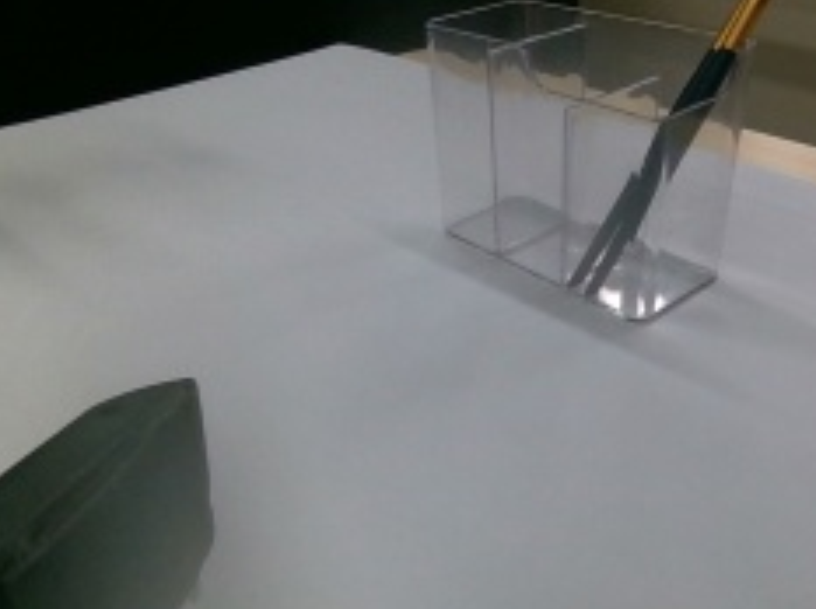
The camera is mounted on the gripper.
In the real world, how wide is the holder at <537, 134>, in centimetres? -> 12.9 centimetres
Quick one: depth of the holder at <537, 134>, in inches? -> 11.8 inches
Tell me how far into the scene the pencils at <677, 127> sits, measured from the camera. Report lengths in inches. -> 10.4 inches
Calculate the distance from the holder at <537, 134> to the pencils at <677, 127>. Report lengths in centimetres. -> 6.0 centimetres
